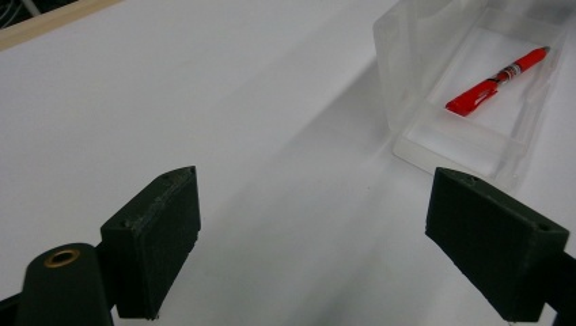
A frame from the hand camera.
Query: Distance, the pen seen at (499, 78) to point (48, 110)? In inches, please. No need to be exact.
Result: 15 inches
Query: So is the pen seen at (499, 78) further from the camera than 20 inches, would you say? Write 1 for yes and 0 for no.
Result: 0
Query: What distance is point (557, 50) from the camera at? In inches, please. No need to be exact.
Result: 11 inches
Query: whether point (371, 235) is farther from the viewer than point (141, 34)
Write 1 for yes and 0 for no.
Result: 0
Query: Please compare point (48, 110) and point (347, 254) and say which is nearer to the camera.
Result: point (347, 254)
Query: the depth at point (192, 264)? In inches, please. No need to be exact.
Result: 7 inches
Query: How far is point (272, 283) from where the picture was taken? In inches, please. No need to be exact.
Result: 6 inches
